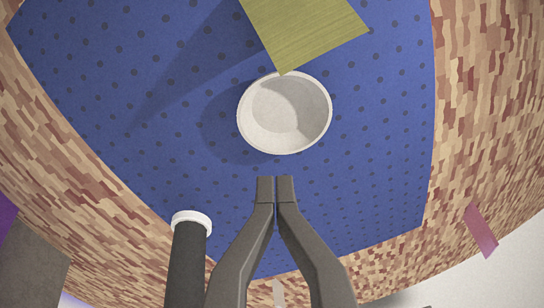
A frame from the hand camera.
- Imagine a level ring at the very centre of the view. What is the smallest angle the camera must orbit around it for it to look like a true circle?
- 40 degrees
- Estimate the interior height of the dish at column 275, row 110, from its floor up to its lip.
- 1.1 in
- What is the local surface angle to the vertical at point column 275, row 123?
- 90 degrees
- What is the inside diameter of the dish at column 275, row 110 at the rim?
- 4.8 in
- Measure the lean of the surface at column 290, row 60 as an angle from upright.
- 40 degrees
